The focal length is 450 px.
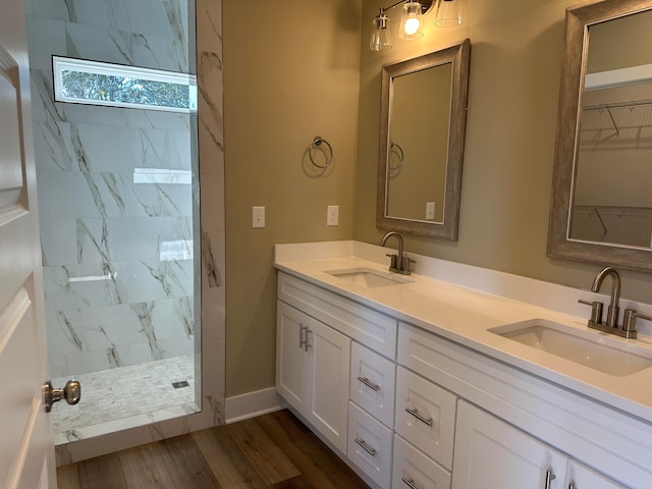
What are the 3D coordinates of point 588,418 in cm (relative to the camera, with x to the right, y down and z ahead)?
(62, 41, 107)

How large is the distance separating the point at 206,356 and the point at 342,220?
1.07 meters

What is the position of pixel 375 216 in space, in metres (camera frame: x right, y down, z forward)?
(0.28, -0.16, 2.53)

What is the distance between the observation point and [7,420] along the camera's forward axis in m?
0.55

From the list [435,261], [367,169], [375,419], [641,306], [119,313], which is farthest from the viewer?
[119,313]

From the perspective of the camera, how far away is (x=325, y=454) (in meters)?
2.20

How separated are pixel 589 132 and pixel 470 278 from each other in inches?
29.2

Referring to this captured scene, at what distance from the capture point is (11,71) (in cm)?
66

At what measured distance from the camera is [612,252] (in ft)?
4.90

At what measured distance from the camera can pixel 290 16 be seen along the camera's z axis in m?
2.35

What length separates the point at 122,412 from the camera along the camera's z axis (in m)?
2.53

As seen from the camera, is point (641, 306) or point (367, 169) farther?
point (367, 169)

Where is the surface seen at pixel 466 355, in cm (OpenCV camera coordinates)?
(43, 34, 139)

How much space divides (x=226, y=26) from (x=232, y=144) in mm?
553

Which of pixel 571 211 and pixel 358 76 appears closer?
pixel 571 211

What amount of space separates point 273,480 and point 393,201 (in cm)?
146

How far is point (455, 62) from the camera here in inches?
77.9

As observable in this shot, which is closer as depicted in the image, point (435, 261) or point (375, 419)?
point (375, 419)

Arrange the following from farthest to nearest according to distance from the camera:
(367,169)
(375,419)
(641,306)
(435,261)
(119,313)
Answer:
(119,313), (367,169), (435,261), (375,419), (641,306)

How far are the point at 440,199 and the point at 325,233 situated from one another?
75 cm

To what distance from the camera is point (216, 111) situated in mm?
2205

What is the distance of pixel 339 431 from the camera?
2039mm

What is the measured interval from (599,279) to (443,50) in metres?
1.21
